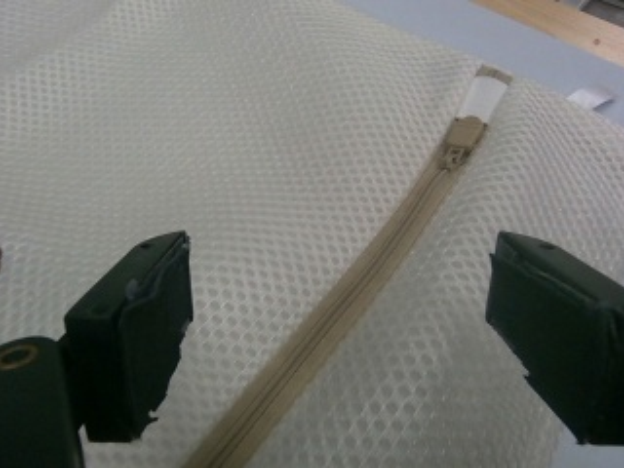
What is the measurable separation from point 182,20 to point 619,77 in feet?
0.654

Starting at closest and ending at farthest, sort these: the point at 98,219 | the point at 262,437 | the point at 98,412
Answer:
1. the point at 98,412
2. the point at 262,437
3. the point at 98,219

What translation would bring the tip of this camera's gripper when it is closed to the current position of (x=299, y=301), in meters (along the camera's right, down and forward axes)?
(-0.010, 0.013, 0.012)

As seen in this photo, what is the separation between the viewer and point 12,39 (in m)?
0.183

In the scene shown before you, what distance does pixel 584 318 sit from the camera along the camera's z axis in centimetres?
7.0

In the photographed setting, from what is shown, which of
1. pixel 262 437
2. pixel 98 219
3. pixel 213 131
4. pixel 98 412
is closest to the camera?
pixel 98 412

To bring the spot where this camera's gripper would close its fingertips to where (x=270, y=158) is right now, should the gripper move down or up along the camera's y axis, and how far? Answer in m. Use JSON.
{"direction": "up", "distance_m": 0.034}

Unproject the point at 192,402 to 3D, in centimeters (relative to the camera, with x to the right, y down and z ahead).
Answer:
(-3.1, 4.4, 10.9)

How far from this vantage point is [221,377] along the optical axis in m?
0.112

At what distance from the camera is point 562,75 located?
189mm

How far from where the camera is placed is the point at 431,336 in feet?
0.404

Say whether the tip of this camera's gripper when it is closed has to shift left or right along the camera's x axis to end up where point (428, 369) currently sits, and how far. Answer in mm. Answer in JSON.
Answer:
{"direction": "right", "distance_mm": 26}

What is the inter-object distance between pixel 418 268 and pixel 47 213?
4.89 inches

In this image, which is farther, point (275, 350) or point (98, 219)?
point (98, 219)

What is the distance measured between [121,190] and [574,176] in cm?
16.2

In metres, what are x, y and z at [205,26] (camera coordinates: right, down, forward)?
(-0.049, -0.095, 0.192)

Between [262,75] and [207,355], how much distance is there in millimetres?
119

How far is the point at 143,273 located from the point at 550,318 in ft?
0.245

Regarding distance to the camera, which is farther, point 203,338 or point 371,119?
point 371,119

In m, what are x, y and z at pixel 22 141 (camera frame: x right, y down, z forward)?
(-0.110, -0.035, 0.157)

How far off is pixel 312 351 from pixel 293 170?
0.218 ft

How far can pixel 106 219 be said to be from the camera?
0.141m

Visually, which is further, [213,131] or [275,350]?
[213,131]

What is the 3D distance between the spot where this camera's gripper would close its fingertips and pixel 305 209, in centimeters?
3.6

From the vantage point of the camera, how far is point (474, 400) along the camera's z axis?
11.8 cm

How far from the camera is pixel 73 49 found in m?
0.183

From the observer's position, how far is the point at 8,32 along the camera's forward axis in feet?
0.606
